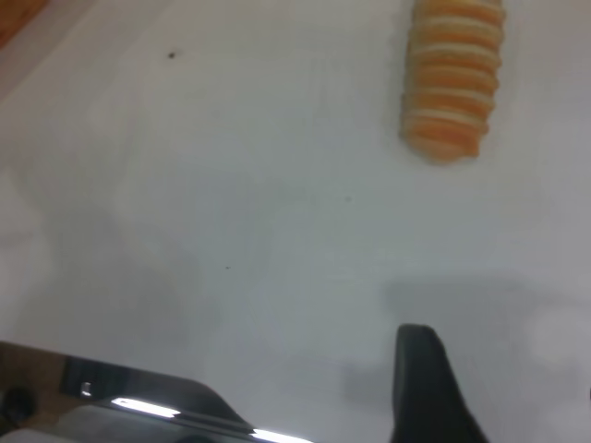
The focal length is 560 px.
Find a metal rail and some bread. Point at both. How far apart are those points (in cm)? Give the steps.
Metal rail: pixel (146, 404), depth ≈ 41.6 cm
Bread: pixel (452, 73), depth ≈ 37.3 cm
Difference in the image plane ≈ 31.5 cm
Depth difference = 41.6 - 37.3 = 4.3 cm
Total distance = √(difference in the image plane² + depth difference²) = √(31.5² + 4.3²) = 31.8 cm
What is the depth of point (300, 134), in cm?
42.4
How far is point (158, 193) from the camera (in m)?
0.432
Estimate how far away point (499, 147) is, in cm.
40.6
